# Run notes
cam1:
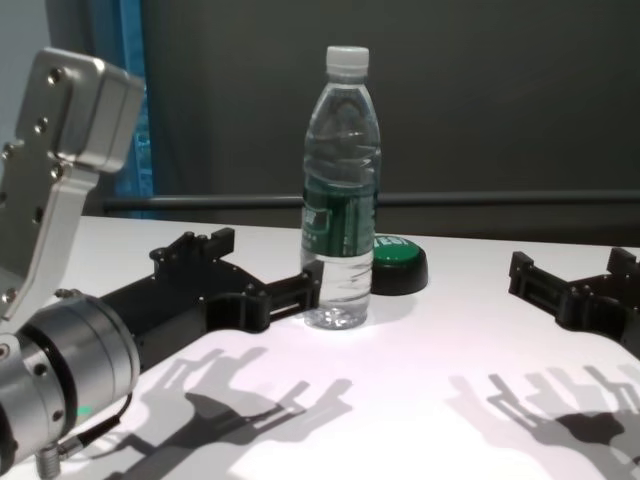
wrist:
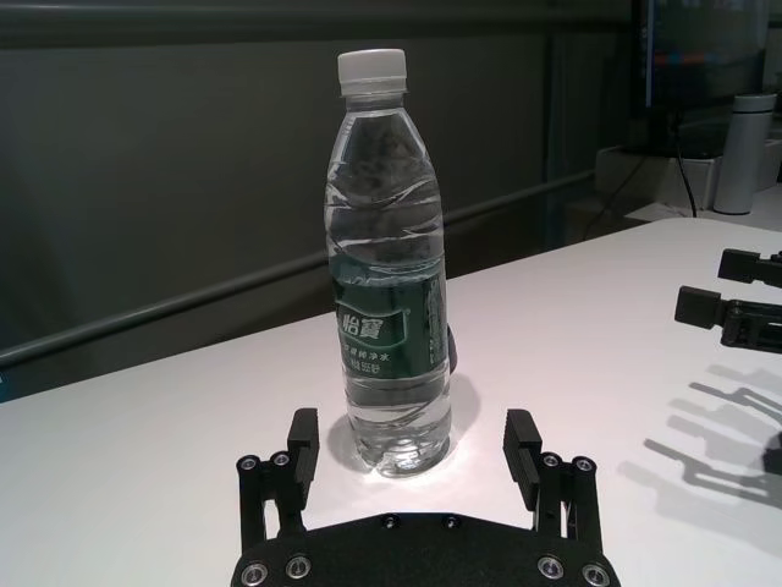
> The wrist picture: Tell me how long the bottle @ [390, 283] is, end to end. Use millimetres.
227
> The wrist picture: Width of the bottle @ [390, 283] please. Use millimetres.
60
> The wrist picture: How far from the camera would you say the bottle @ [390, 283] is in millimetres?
235
